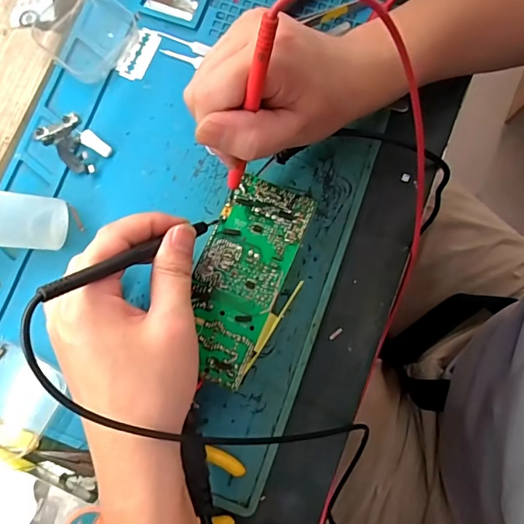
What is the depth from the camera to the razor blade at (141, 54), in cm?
35.1
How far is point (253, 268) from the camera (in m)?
0.296
